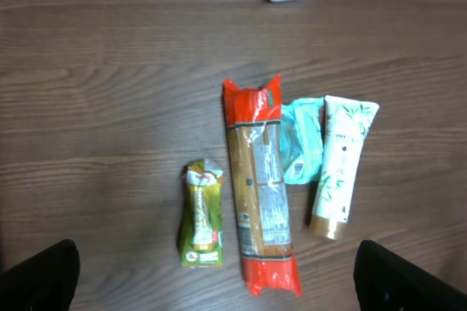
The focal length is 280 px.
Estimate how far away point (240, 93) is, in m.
0.380
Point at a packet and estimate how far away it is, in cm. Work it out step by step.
Location: (252, 104)
Endpoints: (251, 89), (271, 288)
Span in pixels = √((271 - 251)² + (288 - 89)²) = 200 px
Actual span ≈ 26.7 cm
Distance = focal length × actual span / span in pixels = 280 × 26.7 / 200 = 37.4 cm
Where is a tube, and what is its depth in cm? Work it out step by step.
Location: (350, 113)
Endpoints: (335, 238), (352, 99)
Span in pixels = √((352 - 335)² + (238 - 99)²) = 140 px
Actual span ≈ 20.6 cm
Distance = focal length × actual span / span in pixels = 280 × 20.6 / 140 = 41.2 cm
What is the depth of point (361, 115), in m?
0.415
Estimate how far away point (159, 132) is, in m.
0.397
